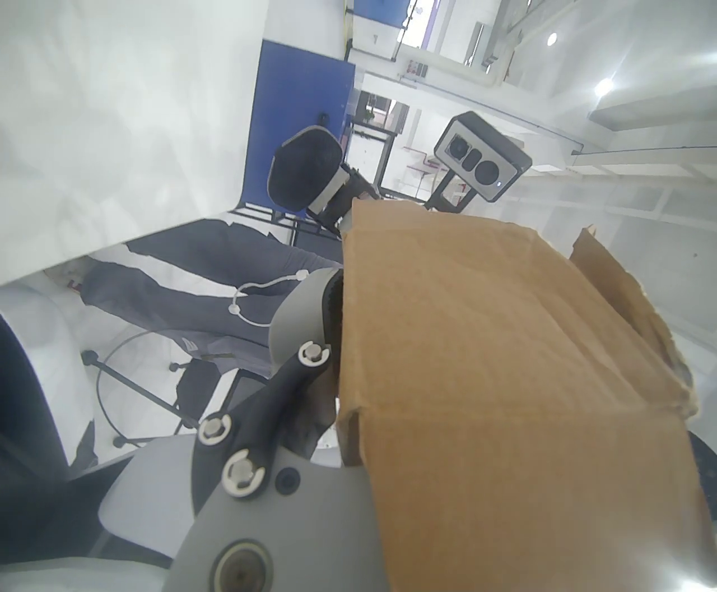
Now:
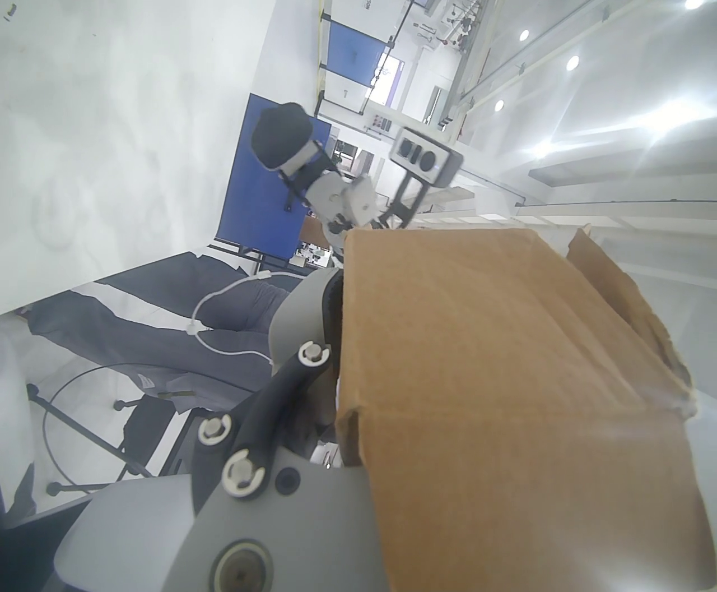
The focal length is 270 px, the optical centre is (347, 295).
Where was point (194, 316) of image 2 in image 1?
[234, 284]
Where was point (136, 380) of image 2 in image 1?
[181, 344]
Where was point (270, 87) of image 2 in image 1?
[293, 40]
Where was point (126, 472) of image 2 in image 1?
[182, 426]
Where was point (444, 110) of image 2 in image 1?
[488, 48]
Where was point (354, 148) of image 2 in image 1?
[387, 101]
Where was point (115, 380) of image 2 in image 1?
[168, 345]
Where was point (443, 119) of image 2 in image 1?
[487, 58]
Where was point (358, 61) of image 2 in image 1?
[388, 2]
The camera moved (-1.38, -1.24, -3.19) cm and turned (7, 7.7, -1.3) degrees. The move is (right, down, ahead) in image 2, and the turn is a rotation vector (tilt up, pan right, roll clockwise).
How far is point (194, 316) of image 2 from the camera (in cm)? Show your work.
Same point in image 1: (234, 284)
Lens distortion: small
With the camera's turn undone = (234, 284) rotated by (-7, -7.7, 1.3) degrees = (188, 314)
Disparity in x = 188 − 194 = -6 px, too small to triangulate
Estimated depth ≈ 87.8 cm
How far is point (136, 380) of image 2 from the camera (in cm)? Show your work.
Same point in image 1: (181, 344)
Lens distortion: too large to triangulate
Estimated depth ≈ 75.6 cm
